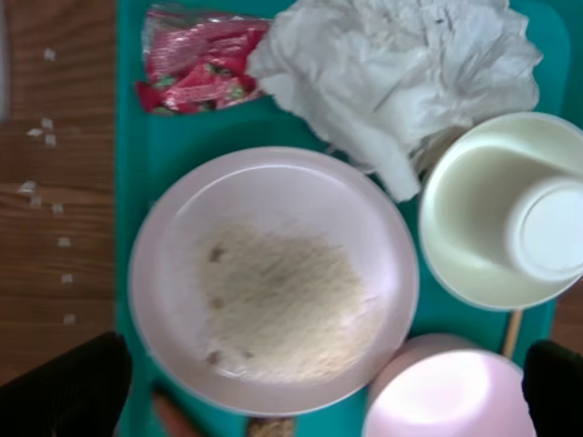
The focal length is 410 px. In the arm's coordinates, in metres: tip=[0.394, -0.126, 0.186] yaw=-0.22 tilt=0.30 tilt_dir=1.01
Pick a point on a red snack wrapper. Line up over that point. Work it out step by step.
Red snack wrapper: at (198, 43)
Going straight down, the gripper lands at: (299, 211)
Offset right in the picture ≈ -0.057 m
Offset up in the picture ≈ 0.100 m
Picture right, in the arm's axes = (cos(yaw), sin(yaw)) = (cos(-0.22), sin(-0.22)) = (0.976, -0.218)
Picture up, in the arm's axes = (-sin(yaw), cos(yaw)) = (0.218, 0.976)
Move = offset right × picture right + offset up × picture up = -0.057 × (0.976, -0.218) + 0.100 × (0.218, 0.976) = (-0.034, 0.110) m
New position = tip + move = (0.394, -0.126) + (-0.034, 0.110) = (0.360, -0.016) m
Distance to move = √((-0.034)² + 0.110²) = 0.115 m
Lined up already (within 0.02 m)? 0.115 ≥ 0.02, so no
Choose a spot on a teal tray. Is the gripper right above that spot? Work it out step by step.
Teal tray: at (165, 145)
Going straight down, the gripper lands at: (299, 211)
Offset right in the picture ≈ -0.086 m
Offset up in the picture ≈ 0.042 m
Picture right, in the arm's axes = (cos(yaw), sin(yaw)) = (cos(-0.22), sin(-0.22)) = (0.976, -0.218)
Picture up, in the arm's axes = (-sin(yaw), cos(yaw)) = (0.218, 0.976)
Move = offset right × picture right + offset up × picture up = -0.086 × (0.976, -0.218) + 0.042 × (0.218, 0.976) = (-0.075, 0.060) m
New position = tip + move = (0.394, -0.126) + (-0.075, 0.060) = (0.319, -0.066) m
Distance to move = √((-0.075)² + 0.060²) = 0.096 m
Lined up (within 0.02 m)? 0.096 ≥ 0.02, so no
